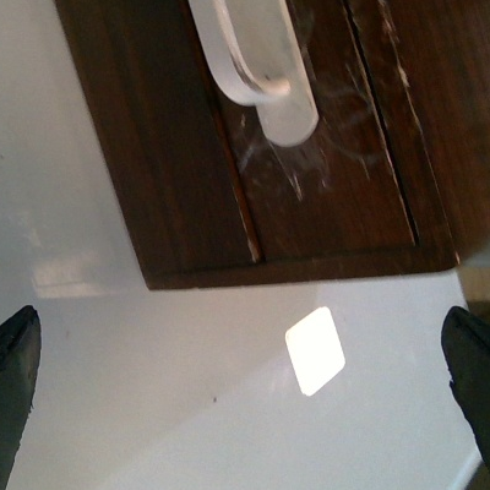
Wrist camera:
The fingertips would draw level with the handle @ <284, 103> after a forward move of 13 centimeters.
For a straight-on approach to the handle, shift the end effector 3 centimeters right and 1 centimeter up.
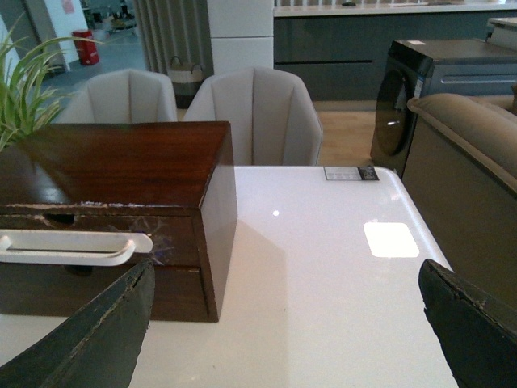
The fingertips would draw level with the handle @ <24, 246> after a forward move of 22 centimeters.
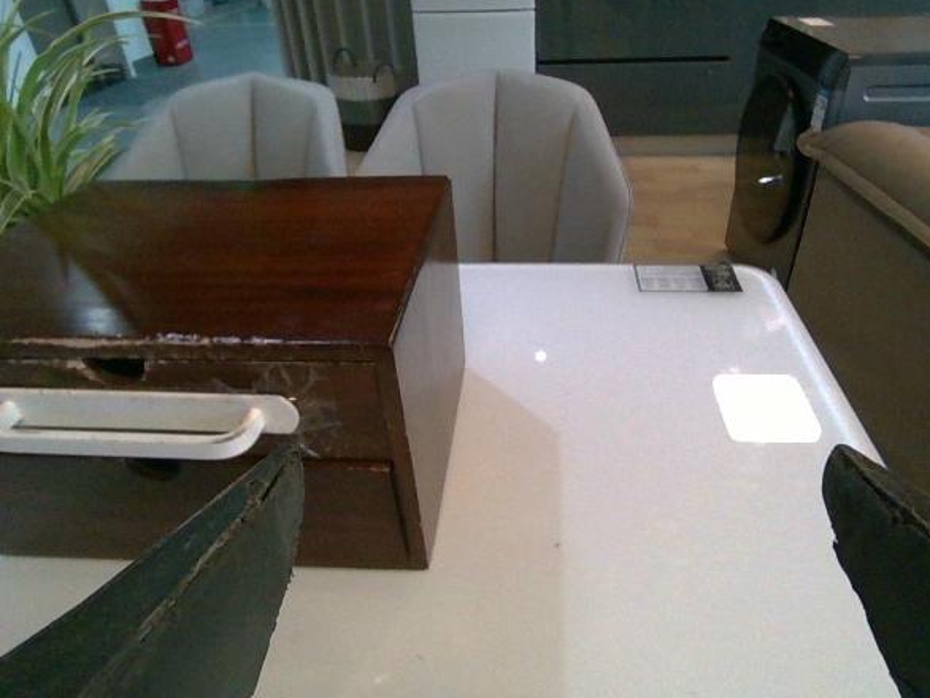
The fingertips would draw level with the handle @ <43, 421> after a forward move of 22 centimeters.
